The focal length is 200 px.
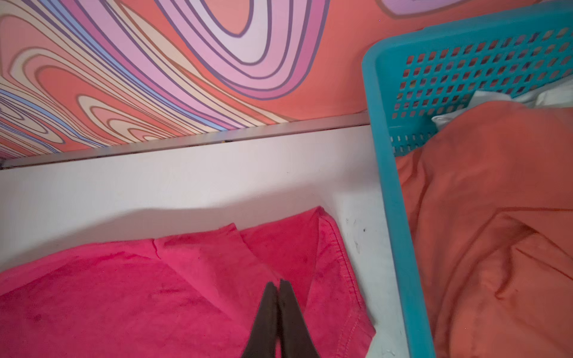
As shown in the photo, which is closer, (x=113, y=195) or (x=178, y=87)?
(x=178, y=87)

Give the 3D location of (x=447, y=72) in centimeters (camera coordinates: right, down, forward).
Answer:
(18.8, -10.8, 22.1)

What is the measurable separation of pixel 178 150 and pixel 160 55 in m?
0.150

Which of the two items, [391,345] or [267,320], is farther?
[391,345]

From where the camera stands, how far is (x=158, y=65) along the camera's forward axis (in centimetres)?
28.0

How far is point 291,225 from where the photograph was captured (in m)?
0.266

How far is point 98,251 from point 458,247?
0.451m

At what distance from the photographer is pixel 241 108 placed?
13.34 inches

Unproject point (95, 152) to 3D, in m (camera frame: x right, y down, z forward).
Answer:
(-0.408, -0.054, 0.453)

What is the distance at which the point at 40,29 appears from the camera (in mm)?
247

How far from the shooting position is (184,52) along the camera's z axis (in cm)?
26.3

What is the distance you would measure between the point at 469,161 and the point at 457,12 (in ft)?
0.480

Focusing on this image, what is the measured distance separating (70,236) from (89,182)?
0.099 m

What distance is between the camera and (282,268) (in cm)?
25.0

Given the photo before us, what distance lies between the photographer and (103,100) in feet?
1.116

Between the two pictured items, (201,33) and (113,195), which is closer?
(201,33)

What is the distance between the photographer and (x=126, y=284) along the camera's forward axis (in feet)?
0.957
